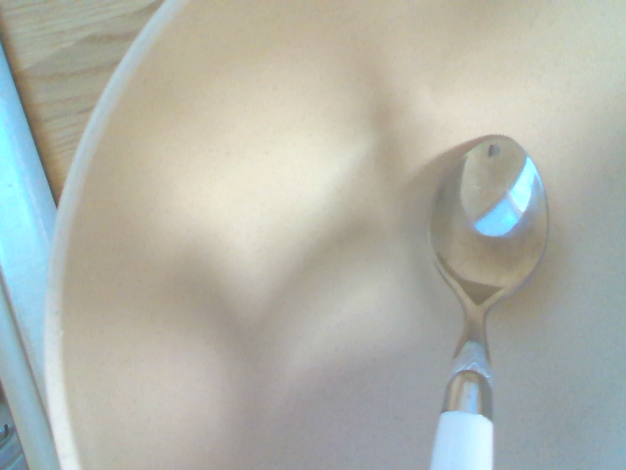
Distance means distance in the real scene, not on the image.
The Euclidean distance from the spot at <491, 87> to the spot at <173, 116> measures 92mm.
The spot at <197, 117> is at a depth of 146mm.
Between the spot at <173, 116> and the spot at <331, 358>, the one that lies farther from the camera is the spot at <331, 358>.
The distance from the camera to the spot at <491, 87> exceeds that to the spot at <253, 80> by 24mm.
